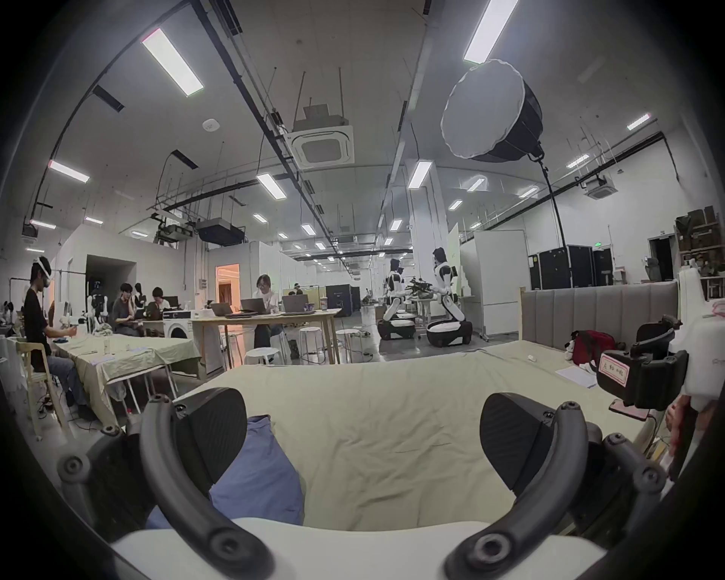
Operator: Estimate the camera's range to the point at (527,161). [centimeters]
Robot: 503.1
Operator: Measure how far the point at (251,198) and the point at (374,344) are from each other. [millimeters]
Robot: 7145
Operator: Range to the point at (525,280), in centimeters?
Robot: 298.1
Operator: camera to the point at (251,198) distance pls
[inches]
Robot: 278.5
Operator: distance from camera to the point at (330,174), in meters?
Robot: 6.619
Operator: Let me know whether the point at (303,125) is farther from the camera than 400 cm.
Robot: no
